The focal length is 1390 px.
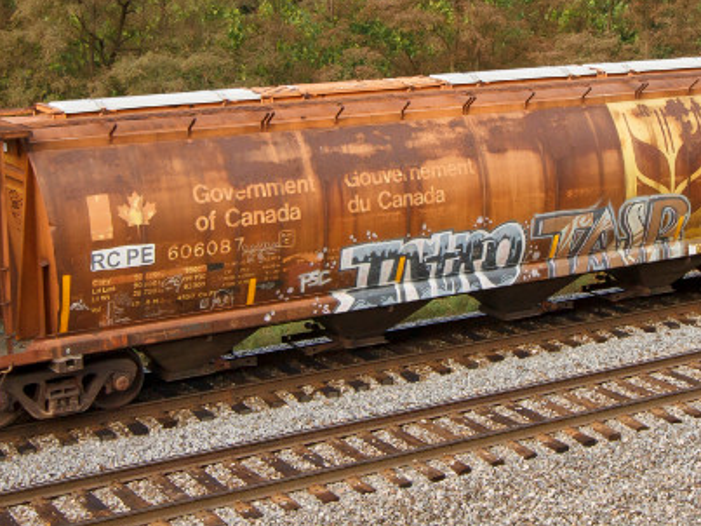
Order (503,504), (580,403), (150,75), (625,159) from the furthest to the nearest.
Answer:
(150,75) → (625,159) → (580,403) → (503,504)

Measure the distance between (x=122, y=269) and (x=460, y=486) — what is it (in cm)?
451

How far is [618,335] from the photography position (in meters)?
17.6

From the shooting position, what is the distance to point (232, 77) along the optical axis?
30.4 m

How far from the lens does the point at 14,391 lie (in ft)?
49.7

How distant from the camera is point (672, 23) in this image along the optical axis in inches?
1276

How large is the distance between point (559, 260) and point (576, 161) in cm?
129

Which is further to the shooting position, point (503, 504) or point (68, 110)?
point (68, 110)

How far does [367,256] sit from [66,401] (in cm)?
364

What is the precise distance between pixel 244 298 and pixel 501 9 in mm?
16487

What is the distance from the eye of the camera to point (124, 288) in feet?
49.7

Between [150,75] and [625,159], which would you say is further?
[150,75]

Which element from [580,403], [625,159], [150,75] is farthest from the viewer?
[150,75]

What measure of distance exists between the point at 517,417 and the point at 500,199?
3.44 m

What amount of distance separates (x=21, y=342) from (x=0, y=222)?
4.21 ft

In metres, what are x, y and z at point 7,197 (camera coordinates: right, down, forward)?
(-3.53, -0.69, 15.22)

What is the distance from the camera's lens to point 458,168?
54.7 ft

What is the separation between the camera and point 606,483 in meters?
12.7

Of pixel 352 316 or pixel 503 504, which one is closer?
pixel 503 504

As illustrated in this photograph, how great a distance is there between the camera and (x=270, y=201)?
15641 millimetres

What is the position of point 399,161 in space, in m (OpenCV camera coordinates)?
(0.58, -1.20, 16.39)

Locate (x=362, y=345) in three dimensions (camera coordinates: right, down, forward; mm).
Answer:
(164, 1008, 17193)

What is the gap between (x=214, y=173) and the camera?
50.5 feet
